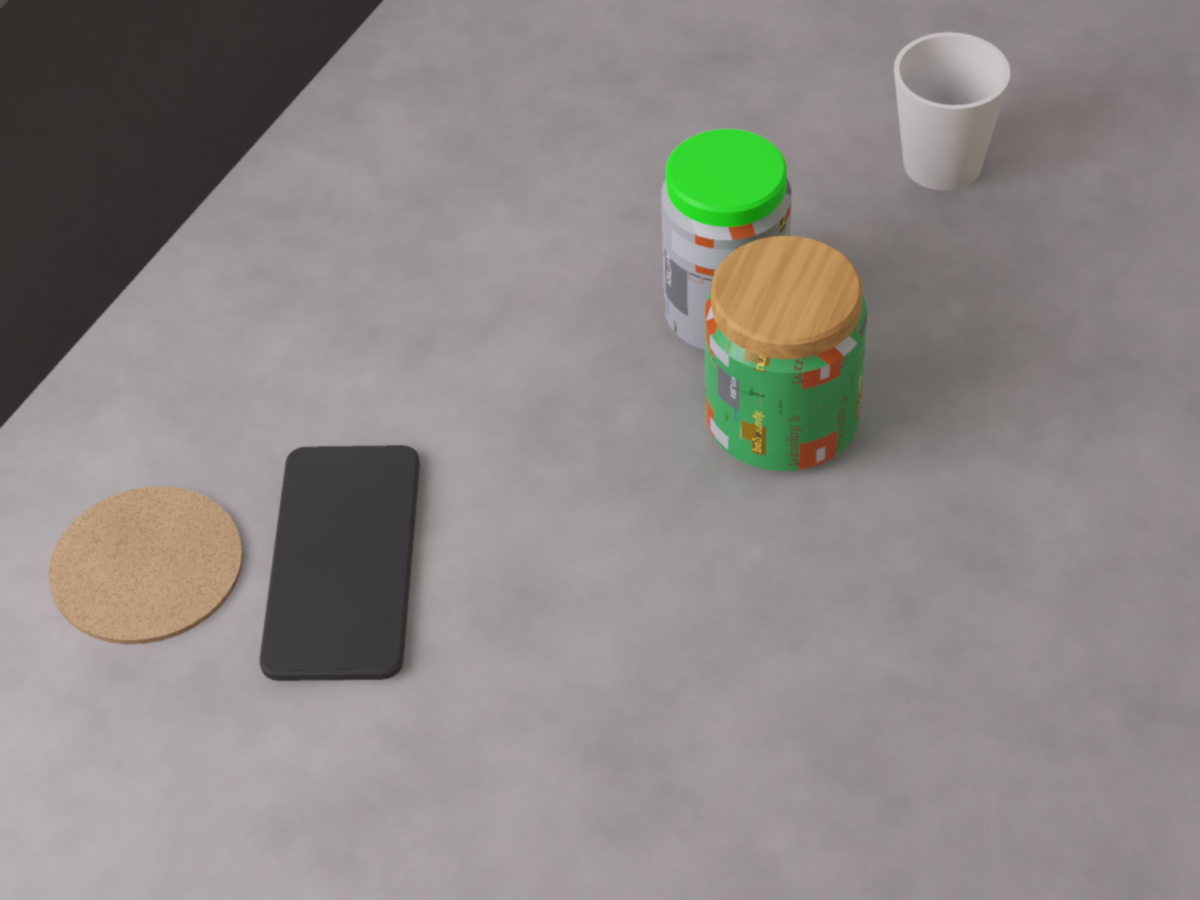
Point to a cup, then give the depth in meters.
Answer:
[941,130], 1.364 meters

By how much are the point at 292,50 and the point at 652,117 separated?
12.96 inches

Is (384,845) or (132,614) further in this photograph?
(132,614)

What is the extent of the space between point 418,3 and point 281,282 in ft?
0.872

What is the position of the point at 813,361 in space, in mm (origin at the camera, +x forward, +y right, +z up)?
(1204, 111, 46)

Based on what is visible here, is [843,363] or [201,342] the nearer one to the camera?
[843,363]

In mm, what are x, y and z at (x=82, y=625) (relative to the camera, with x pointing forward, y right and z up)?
(1219, -273, -93)

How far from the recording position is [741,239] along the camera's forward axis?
1.255 metres

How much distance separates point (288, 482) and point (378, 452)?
0.172ft

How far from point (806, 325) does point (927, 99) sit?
0.281 metres

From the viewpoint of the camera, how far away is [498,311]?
136.0cm

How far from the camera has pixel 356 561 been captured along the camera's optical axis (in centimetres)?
123.4

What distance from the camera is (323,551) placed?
4.066 ft

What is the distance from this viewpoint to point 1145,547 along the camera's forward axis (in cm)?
122.9

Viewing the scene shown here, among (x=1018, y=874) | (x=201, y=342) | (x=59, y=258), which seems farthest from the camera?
(x=59, y=258)

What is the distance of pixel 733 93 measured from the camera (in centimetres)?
147.5

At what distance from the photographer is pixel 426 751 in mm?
1165

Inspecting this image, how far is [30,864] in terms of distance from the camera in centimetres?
113.2
